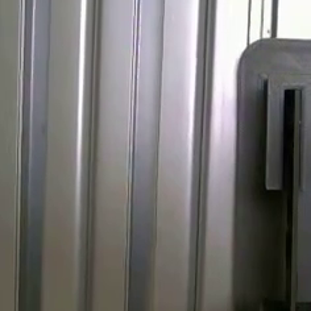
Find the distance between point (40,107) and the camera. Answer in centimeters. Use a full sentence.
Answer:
The camera sees point (40,107) at a depth of 19.8 centimeters.
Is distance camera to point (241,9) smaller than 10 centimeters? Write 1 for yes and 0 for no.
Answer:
0
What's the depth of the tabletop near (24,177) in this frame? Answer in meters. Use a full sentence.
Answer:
Measured from the camera, the tabletop near (24,177) is 0.199 meters away.
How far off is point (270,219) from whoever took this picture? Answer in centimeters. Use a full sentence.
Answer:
Measured from the camera, point (270,219) is 17.8 centimeters away.
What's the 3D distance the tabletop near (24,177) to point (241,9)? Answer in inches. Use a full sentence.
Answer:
The distance from the tabletop near (24,177) to point (241,9) is 3.9 inches.
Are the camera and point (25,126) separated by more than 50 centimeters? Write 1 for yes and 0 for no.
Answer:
0
